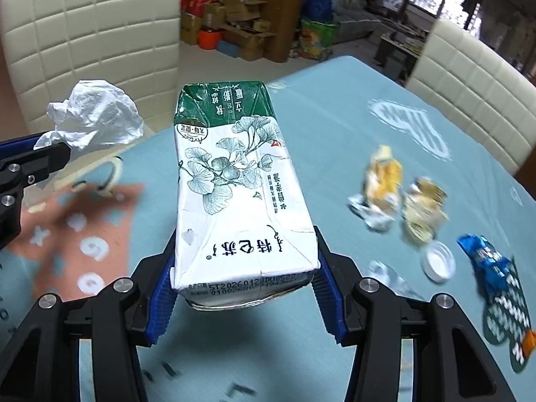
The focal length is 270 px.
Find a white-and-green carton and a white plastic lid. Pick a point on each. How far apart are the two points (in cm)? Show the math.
White-and-green carton: pixel (245, 232), depth: about 9.3 cm
White plastic lid: pixel (438, 259), depth: about 20.3 cm
Offset across the image: about 20.0 cm
Depth offset = 20.3 - 9.3 = 11.0 cm
Distance = sqrt(offset across the image^2 + depth offset^2) = sqrt(20.0^2 + 11.0^2) = 22.8 cm
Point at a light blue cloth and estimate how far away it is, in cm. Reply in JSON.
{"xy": [337, 110], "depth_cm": 35.5}
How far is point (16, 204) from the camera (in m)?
0.090
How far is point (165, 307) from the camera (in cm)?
7.8
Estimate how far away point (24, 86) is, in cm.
35.6
